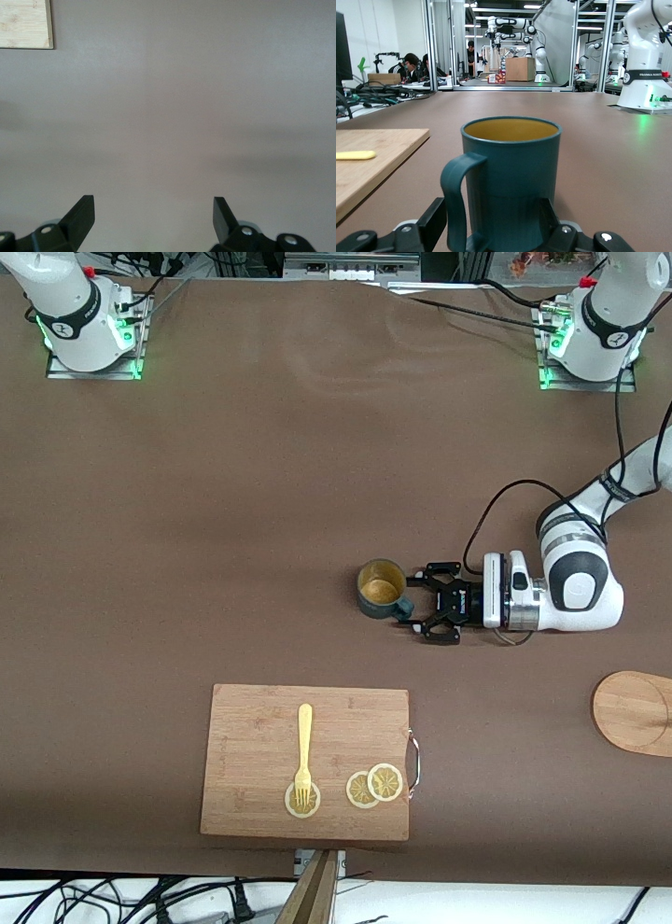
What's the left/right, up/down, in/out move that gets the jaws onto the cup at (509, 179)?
13 millimeters right; 37 millimeters up; 43 millimeters back
